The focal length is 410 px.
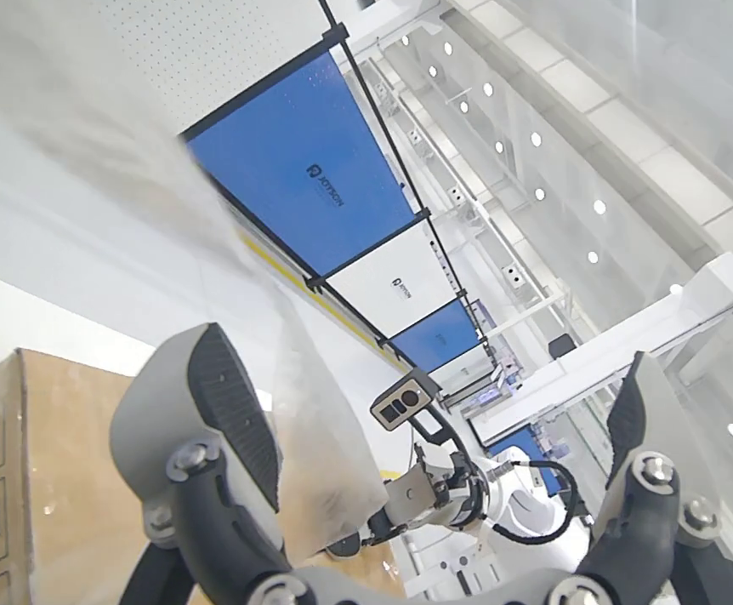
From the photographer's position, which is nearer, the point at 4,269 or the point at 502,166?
the point at 4,269

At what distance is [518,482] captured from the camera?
0.398 meters

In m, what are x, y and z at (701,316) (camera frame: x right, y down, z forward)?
(3.814, 0.129, 4.078)

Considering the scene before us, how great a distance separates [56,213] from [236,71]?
117.5cm

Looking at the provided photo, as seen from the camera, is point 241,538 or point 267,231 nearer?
point 241,538

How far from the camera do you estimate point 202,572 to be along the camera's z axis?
0.067 meters

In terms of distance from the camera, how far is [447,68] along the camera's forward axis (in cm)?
735.3

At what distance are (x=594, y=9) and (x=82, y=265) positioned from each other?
5.715 m

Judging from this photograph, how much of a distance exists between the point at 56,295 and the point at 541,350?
6415 millimetres

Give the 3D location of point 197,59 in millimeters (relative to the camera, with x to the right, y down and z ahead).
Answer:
(-794, -1146, 2094)

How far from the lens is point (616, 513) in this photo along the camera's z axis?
70mm

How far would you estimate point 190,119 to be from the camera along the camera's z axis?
2297 mm

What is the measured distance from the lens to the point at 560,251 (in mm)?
6604

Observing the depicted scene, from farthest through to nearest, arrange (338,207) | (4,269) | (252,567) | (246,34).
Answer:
1. (338,207)
2. (246,34)
3. (4,269)
4. (252,567)

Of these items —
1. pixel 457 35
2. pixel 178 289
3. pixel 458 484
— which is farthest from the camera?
pixel 457 35

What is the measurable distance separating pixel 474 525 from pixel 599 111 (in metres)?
5.902

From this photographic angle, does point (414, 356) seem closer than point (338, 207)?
No

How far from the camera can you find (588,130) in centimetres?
529.1

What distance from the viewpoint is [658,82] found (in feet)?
13.945

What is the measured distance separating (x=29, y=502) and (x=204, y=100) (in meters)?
2.440

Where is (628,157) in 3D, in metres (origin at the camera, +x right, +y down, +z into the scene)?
(3.113, -1.757, 4.529)

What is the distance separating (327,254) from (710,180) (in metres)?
4.335

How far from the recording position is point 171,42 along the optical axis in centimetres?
201.9
